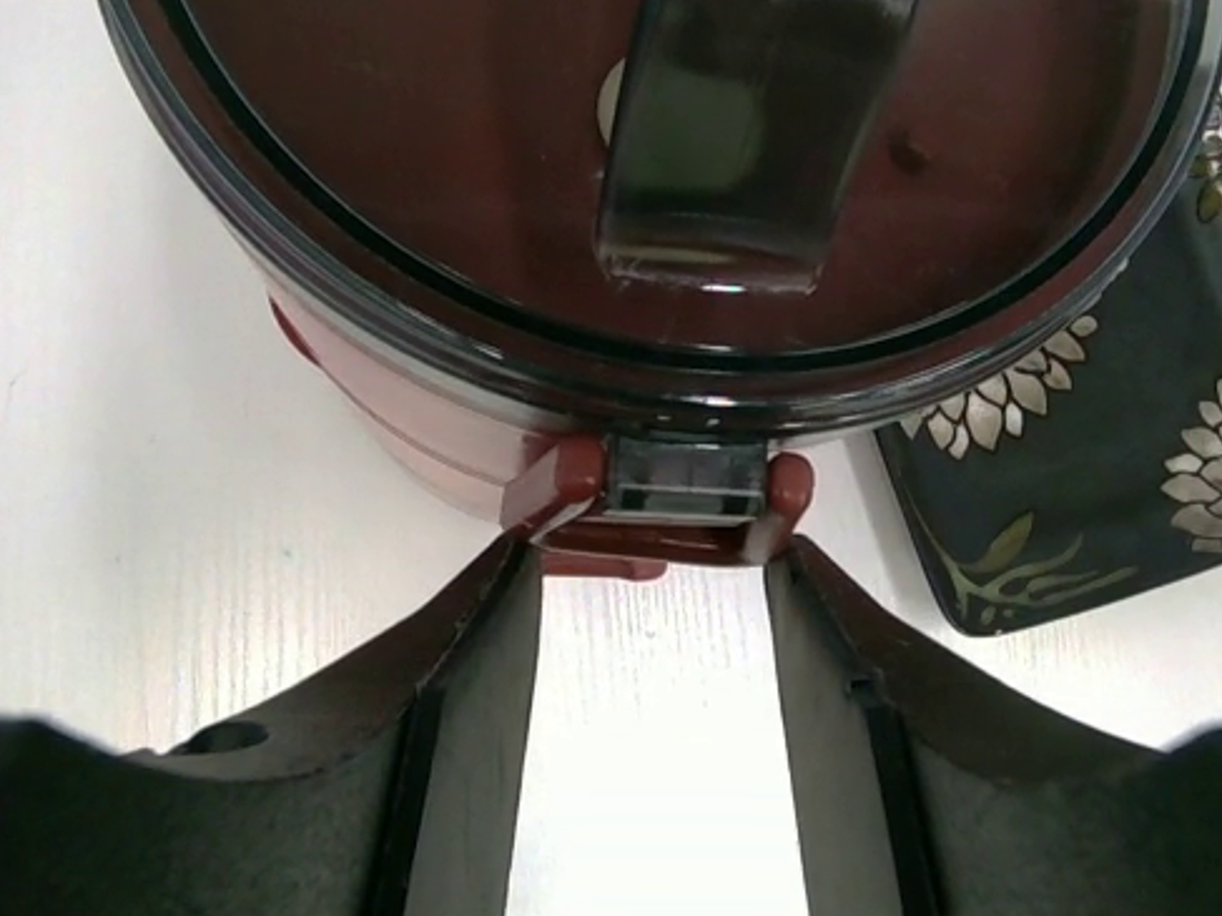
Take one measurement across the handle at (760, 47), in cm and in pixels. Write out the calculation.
Actual span ≈ 2.3 cm
Opposite edges: (635, 29), (893, 68)
Apparent span = √((893 − 635)² + (68 − 29)²) = 261 px
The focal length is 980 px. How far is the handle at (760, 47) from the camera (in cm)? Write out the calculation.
Distance from the camera = focal length × actual span ÷ apparent span = 980 × 2.3 ÷ 261 = 8.6 cm
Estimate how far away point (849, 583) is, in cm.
12.3
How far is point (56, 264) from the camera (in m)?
0.32
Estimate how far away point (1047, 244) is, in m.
0.12
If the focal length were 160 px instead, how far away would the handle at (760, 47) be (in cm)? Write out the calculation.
Distance from the camera = focal length × actual span ÷ apparent span = 160 × 2.3 ÷ 261 = 1.4 cm
